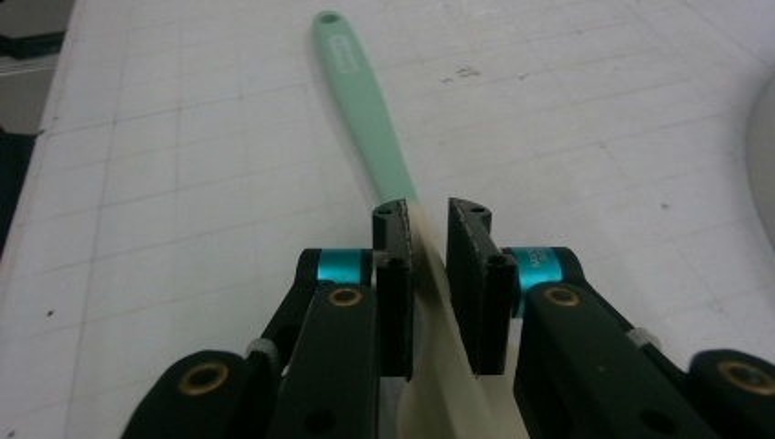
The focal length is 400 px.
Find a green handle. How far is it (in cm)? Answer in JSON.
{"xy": [353, 85], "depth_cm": 14.9}
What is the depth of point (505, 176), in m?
0.130
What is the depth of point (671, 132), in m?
0.138
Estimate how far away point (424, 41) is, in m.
0.169
